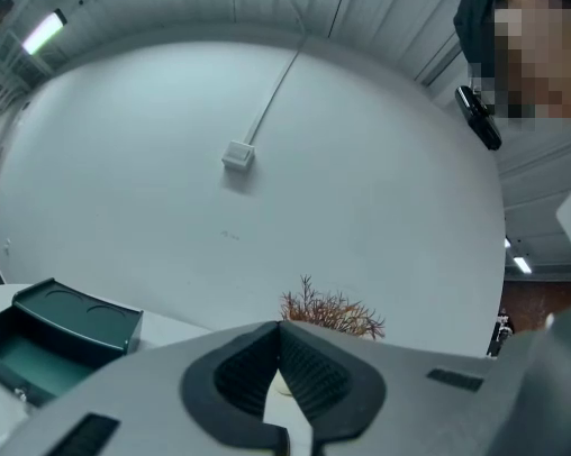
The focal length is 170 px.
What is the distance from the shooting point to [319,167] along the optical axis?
60.3 centimetres

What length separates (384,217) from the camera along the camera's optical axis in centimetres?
60.7

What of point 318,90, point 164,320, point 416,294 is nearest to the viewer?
point 164,320

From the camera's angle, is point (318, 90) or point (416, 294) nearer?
point (416, 294)

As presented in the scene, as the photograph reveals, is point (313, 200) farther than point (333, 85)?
No

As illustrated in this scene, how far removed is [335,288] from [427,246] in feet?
1.560

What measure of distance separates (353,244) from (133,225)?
0.786 meters

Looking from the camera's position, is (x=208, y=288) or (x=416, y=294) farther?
(x=416, y=294)

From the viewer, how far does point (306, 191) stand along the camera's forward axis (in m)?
0.579

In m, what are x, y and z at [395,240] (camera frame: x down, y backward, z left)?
(0.045, -0.596, -0.424)

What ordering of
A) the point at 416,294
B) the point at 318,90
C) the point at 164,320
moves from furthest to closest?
the point at 318,90 → the point at 416,294 → the point at 164,320

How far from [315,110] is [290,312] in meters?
0.765

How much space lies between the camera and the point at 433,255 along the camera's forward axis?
61.6 cm

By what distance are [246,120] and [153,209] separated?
482 millimetres

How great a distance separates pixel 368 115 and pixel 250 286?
2.970ft

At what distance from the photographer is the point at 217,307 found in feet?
1.548

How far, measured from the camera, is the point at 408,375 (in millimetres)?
44

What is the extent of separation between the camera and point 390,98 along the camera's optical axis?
0.757 m

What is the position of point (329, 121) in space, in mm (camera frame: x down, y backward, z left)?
(-450, -651, -190)

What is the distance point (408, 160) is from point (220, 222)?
858mm

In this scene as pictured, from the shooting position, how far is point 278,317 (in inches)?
19.41

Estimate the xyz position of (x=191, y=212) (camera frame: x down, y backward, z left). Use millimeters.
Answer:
(-53, -513, 309)

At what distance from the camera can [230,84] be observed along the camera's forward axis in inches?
24.78
